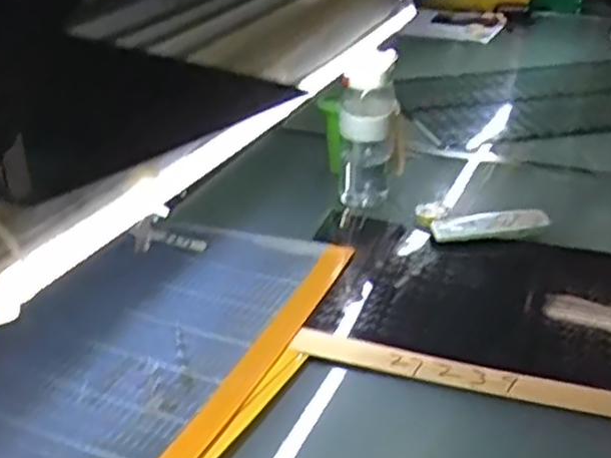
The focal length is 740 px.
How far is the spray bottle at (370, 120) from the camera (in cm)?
115.8
